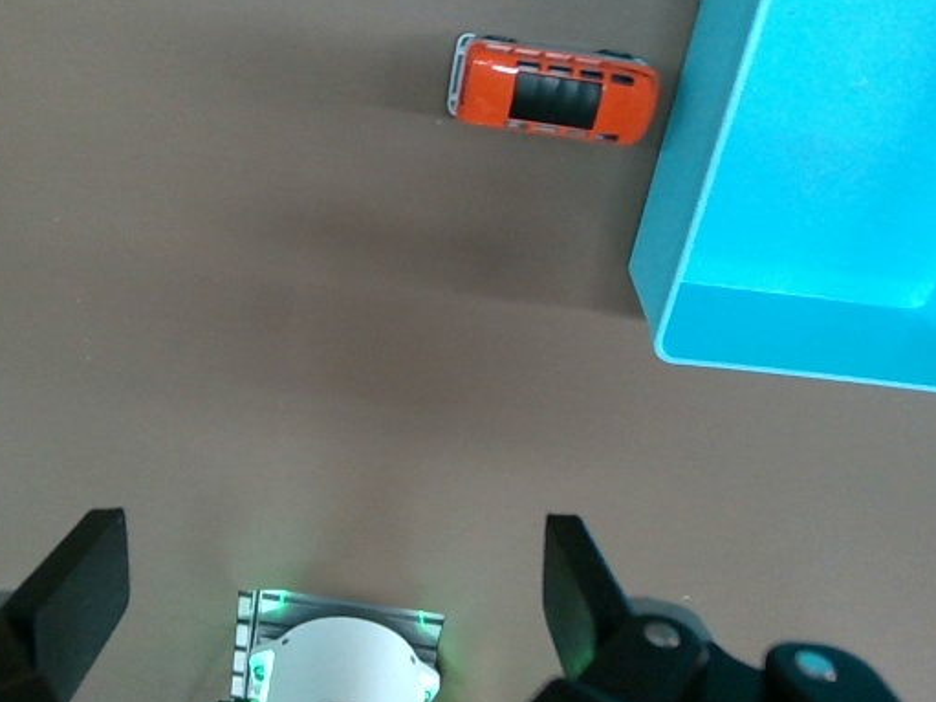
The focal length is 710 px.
Do the gripper's fingertips sit within 300 mm of the blue box at (801, 248), measured in a straight line? Return a boolean. False
Would moving right or moving left take the gripper toward the orange bus? Right
Determine whether the orange bus is down or up from the blue box at (801, 248) in the image. Up
If we drive the gripper forward 100 mm, do the fingertips go past the point where they'd be even with the orange bus? Return a boolean. False
